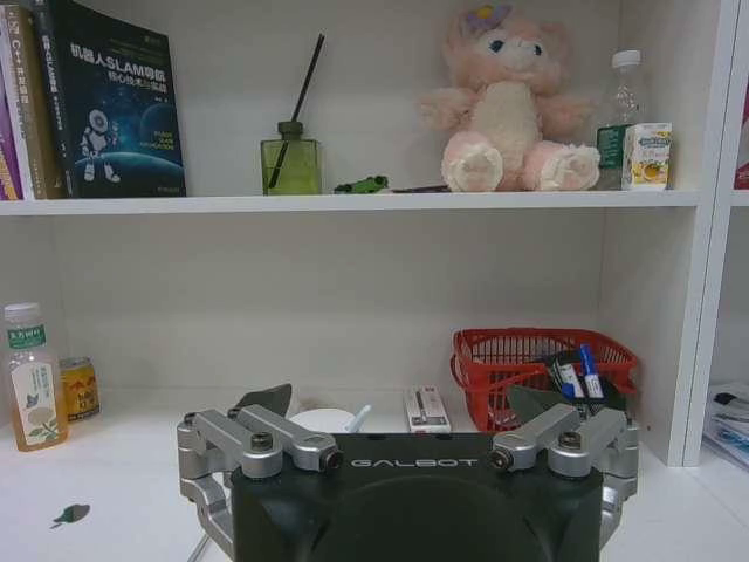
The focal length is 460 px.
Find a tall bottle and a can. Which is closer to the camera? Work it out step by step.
Tall bottle: pixel (29, 378), depth ~ 61.9 cm
Can: pixel (77, 388), depth ~ 71.2 cm
Comparison: 61.9 < 71.2
Closer to the camera: tall bottle
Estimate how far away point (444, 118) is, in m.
0.636
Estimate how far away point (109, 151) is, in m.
0.642
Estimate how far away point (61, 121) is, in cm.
58.7
